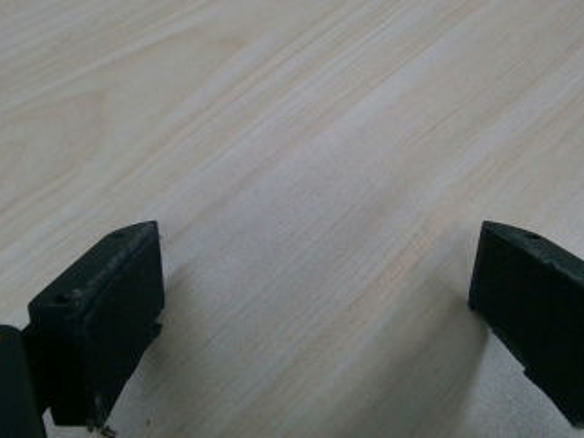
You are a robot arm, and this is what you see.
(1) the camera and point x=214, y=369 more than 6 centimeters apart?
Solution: Yes
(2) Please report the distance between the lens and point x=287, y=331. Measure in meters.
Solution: 0.103 meters or so.
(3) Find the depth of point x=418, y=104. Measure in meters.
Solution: The camera is 0.136 meters from point x=418, y=104.
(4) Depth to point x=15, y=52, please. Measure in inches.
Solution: Looks like 5.7 inches.
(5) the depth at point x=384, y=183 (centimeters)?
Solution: Estimated at 12.2 centimeters.
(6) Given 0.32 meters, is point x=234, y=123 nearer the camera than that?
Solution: Yes
